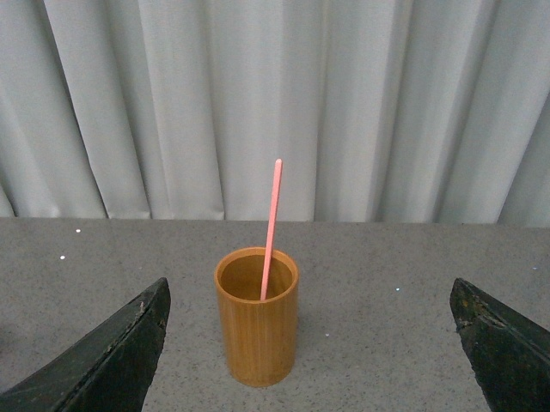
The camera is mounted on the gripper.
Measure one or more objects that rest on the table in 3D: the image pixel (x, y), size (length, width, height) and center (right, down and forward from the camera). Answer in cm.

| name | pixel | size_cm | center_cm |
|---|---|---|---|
| brown cup | [259, 336] | [7.9, 7.9, 12.9] | [-1.8, 12.3, 36.7] |

